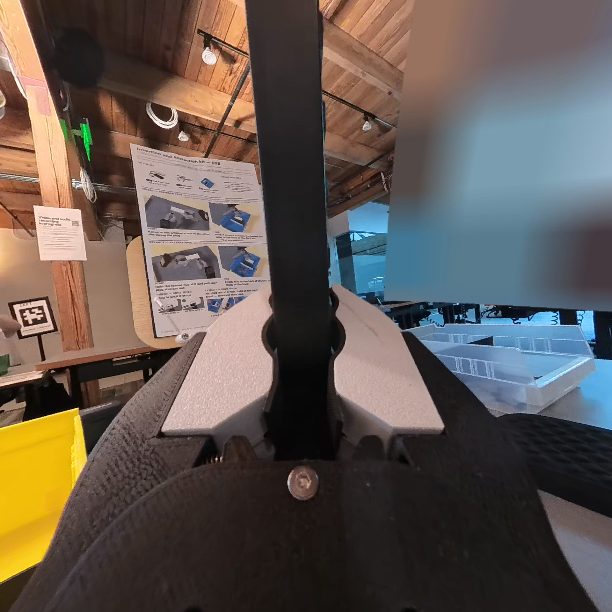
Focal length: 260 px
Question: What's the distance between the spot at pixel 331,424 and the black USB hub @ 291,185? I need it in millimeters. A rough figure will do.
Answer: 77 mm.

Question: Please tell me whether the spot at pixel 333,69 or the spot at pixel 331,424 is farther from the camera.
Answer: The spot at pixel 333,69.

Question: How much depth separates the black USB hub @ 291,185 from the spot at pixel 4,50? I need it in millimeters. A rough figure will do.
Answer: 1885 mm.

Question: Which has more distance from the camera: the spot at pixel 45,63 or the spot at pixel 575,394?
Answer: The spot at pixel 45,63.

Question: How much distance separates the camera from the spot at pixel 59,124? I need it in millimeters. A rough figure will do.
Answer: 2112 mm.

